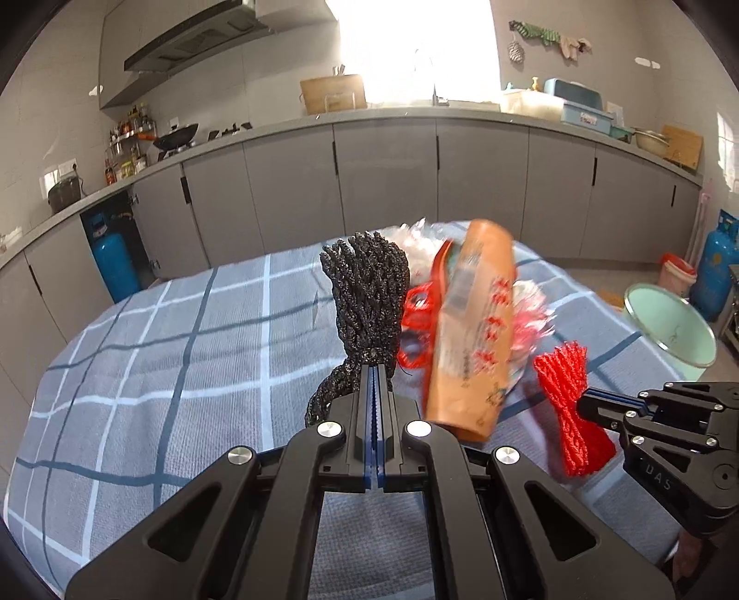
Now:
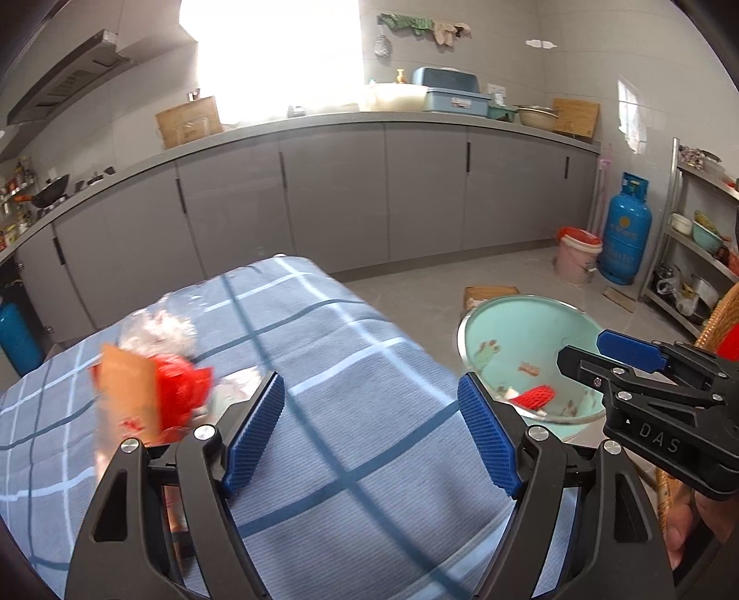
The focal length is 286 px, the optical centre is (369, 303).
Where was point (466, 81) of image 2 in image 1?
[590, 97]
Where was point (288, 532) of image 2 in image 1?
hidden
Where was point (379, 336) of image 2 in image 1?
[581, 288]
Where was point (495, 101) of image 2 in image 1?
[617, 121]
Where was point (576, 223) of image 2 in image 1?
[677, 251]
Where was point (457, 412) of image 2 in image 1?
[638, 337]
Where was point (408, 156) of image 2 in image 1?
[546, 161]
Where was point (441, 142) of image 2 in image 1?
[574, 154]
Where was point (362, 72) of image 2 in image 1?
[497, 74]
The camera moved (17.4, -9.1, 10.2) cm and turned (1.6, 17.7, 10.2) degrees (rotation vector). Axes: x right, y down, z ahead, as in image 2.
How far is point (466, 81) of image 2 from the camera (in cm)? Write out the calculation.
Match in image 1: (590, 97)
Lens distortion: too large to triangulate
Estimated depth ~ 120.9 cm
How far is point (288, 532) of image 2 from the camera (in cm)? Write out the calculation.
Match in image 1: hidden, so can't triangulate
Estimated depth ~ 14.2 cm
